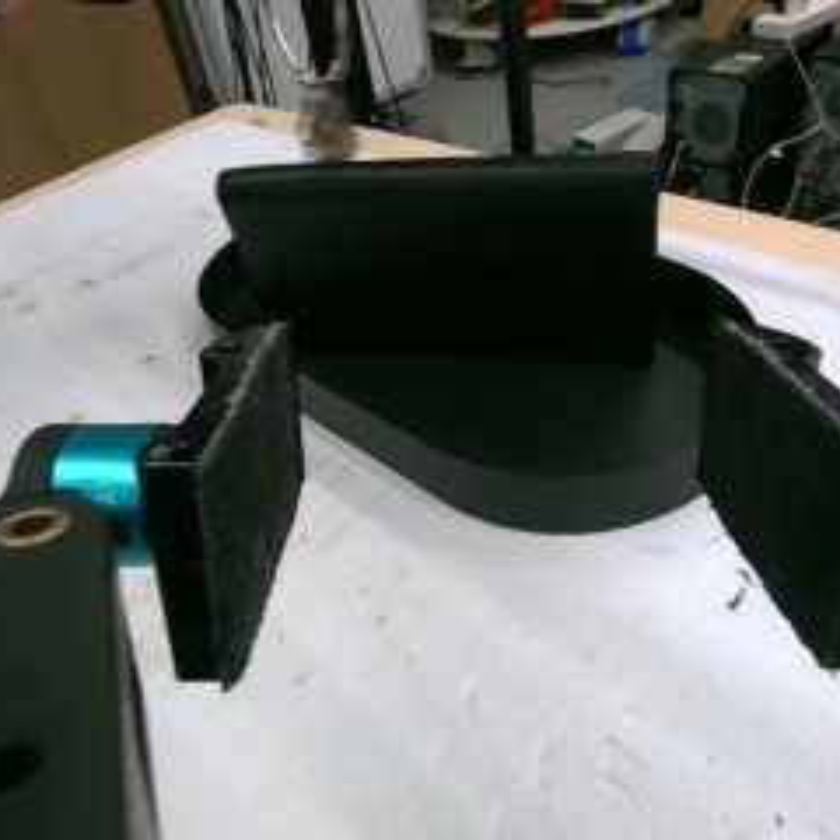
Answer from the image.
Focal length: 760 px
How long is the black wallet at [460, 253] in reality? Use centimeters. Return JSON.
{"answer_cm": 18.6}

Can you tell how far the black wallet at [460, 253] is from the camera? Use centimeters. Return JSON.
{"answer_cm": 32.2}

